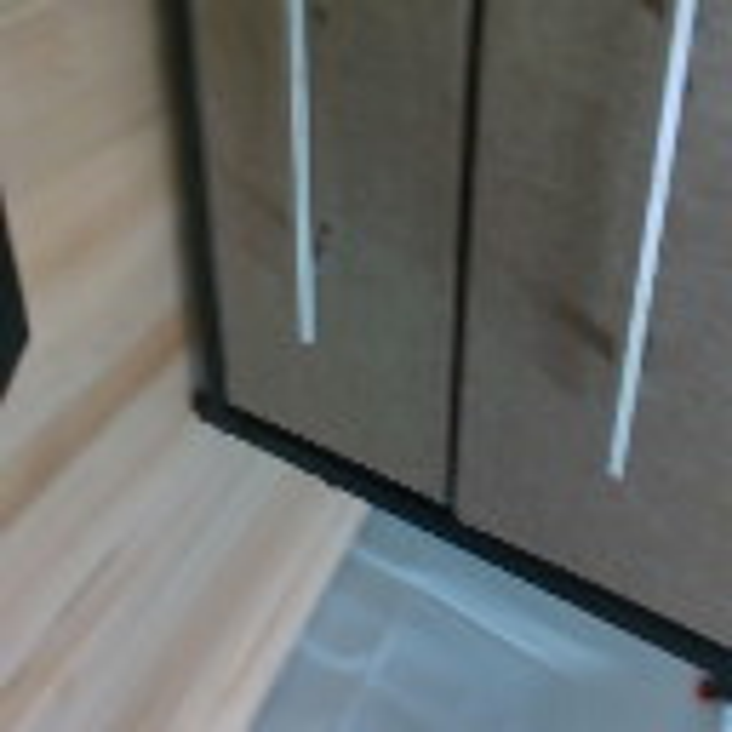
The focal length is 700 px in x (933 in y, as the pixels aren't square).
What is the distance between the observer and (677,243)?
1.384ft

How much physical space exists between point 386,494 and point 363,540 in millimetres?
540

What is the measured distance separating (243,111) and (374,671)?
64.0cm

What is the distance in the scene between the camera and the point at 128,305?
56.8cm

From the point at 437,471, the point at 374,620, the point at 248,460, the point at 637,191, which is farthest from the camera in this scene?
the point at 374,620

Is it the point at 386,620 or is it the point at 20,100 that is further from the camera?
the point at 386,620

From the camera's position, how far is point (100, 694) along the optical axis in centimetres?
59.5

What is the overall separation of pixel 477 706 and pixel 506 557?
459mm

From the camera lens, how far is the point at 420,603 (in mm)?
1052

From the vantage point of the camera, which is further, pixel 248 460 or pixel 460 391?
pixel 248 460

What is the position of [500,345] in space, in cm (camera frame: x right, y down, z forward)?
(9.5, -1.0, 50.1)

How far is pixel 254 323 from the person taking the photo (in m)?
0.613

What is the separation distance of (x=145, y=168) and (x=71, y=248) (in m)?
0.087

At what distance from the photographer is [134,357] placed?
582 millimetres

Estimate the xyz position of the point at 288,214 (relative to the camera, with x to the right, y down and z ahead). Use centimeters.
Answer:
(-6.2, -8.9, 55.7)

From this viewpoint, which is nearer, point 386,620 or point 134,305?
point 134,305

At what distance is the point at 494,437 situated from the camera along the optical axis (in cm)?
52.7

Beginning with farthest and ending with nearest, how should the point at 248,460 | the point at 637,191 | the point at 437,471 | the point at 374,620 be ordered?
the point at 374,620, the point at 248,460, the point at 437,471, the point at 637,191

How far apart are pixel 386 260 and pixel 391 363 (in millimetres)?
64

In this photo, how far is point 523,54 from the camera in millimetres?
428

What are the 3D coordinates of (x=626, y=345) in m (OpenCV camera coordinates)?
(0.161, -0.008, 0.442)

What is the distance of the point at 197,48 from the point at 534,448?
1.121 feet

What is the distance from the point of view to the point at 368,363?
56.7cm
